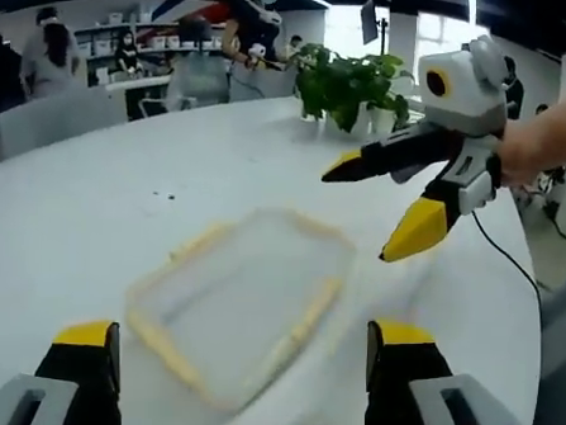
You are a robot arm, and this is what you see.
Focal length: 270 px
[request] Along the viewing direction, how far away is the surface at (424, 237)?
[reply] 5.8 inches
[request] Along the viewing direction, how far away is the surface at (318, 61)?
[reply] 26.3 inches
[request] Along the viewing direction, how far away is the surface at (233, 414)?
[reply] 6.1 inches
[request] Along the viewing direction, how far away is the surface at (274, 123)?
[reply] 33.6 inches
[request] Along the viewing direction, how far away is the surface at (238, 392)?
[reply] 6.7 inches
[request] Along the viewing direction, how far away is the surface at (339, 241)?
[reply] 13.7 inches
